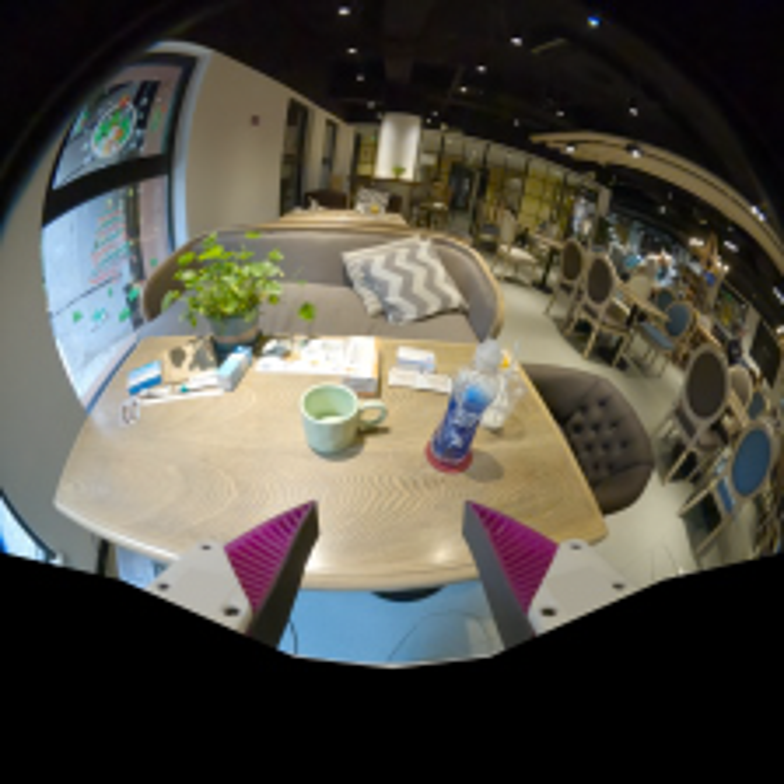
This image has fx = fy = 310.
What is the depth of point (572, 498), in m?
0.498
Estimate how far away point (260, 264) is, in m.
0.602
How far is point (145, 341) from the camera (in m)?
0.715
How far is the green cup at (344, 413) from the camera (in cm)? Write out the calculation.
True size: about 10.7 cm
Edges: (344, 386), (344, 446)
Size in the image = 446 - 386 = 60 px
Depth = focal length * true size / size in the image = 310 * 10.7 / 60 = 55.3 cm
